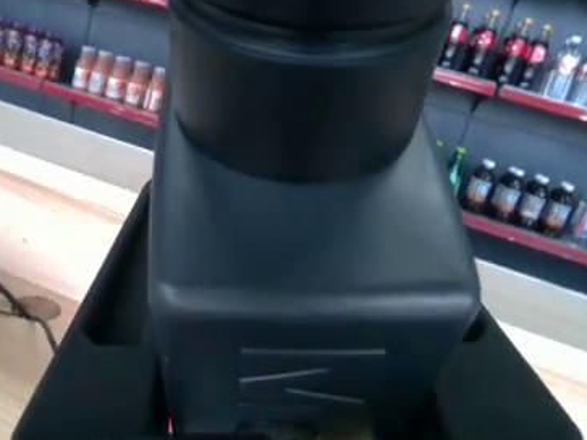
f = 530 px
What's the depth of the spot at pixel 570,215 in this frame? about 167 cm
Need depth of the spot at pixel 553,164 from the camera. about 182 cm
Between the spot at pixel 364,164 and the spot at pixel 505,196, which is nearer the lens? the spot at pixel 364,164
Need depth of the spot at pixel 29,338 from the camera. about 45 cm
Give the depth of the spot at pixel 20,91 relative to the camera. about 185 cm
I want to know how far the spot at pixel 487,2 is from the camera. about 168 cm
